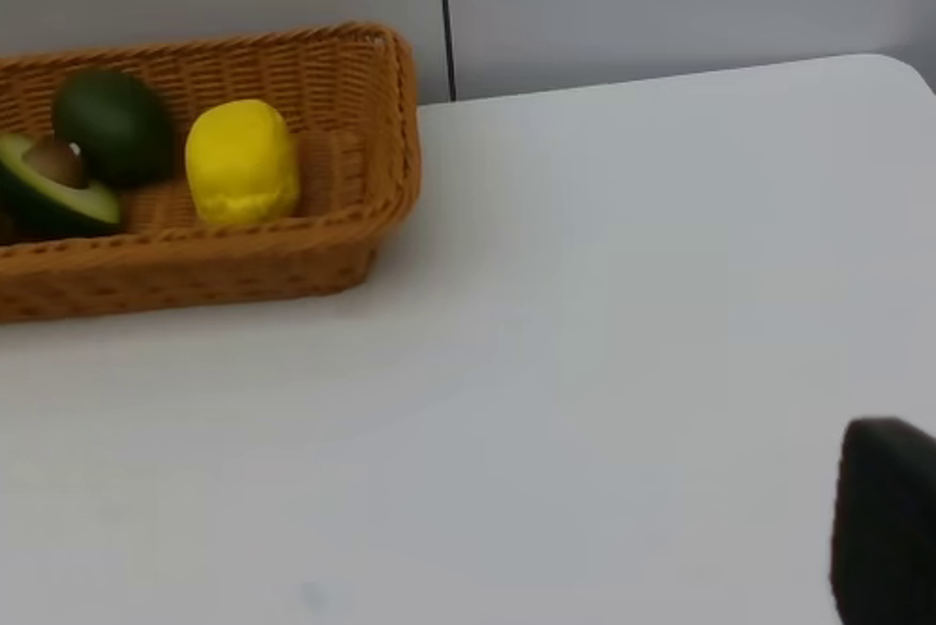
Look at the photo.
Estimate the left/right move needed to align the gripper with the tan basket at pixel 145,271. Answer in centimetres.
11.0 centimetres left
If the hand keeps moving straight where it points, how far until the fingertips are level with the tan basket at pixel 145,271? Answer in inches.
15.6 inches
